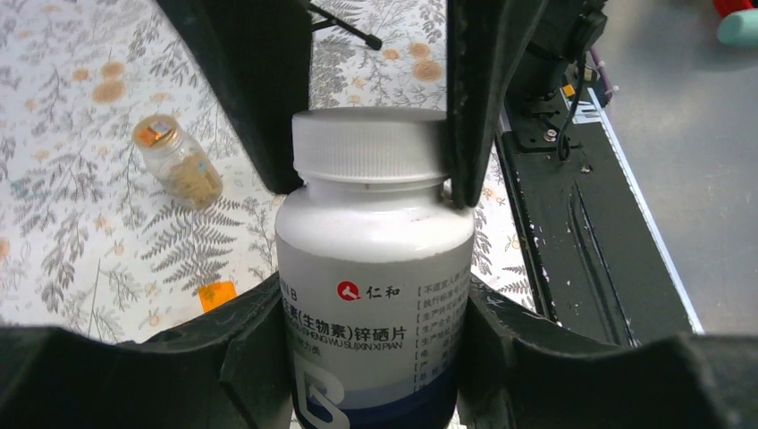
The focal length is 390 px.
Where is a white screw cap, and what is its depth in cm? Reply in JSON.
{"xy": [358, 145], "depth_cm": 7.6}
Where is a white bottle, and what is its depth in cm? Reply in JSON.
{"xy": [374, 237], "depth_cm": 7.9}
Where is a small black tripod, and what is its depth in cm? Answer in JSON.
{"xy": [330, 21], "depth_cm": 50.1}
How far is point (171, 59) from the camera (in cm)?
51.0
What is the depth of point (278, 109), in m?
0.10
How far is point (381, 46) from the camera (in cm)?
51.9
